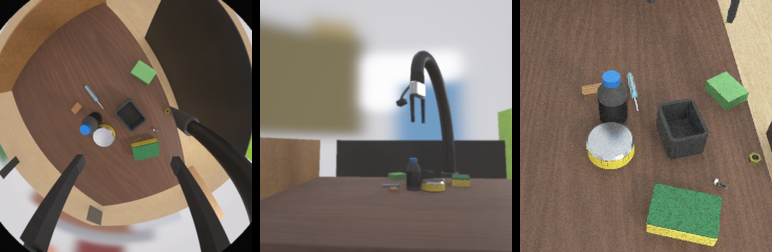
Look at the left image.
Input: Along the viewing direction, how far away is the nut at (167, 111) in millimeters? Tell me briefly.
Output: Looks like 350 mm.
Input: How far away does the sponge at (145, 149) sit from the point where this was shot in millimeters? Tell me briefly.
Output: Somewhere near 374 mm.
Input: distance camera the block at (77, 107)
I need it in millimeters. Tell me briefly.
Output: 332 mm or so.
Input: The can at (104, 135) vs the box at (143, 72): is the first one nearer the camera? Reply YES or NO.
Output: NO.
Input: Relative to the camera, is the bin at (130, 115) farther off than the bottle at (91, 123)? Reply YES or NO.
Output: YES.
